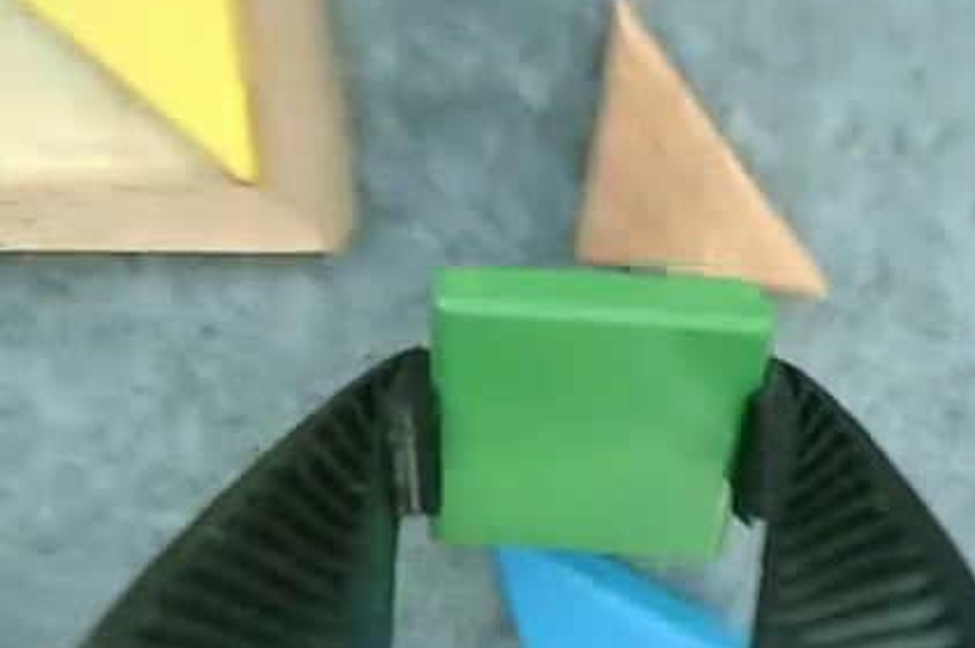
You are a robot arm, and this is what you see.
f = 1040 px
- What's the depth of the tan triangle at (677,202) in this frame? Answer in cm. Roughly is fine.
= 13
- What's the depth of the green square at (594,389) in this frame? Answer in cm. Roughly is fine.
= 12
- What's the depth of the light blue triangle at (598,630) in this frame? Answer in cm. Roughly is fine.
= 16
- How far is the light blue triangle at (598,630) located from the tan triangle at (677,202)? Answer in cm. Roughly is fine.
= 7
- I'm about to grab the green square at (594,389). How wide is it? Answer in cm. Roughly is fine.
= 3
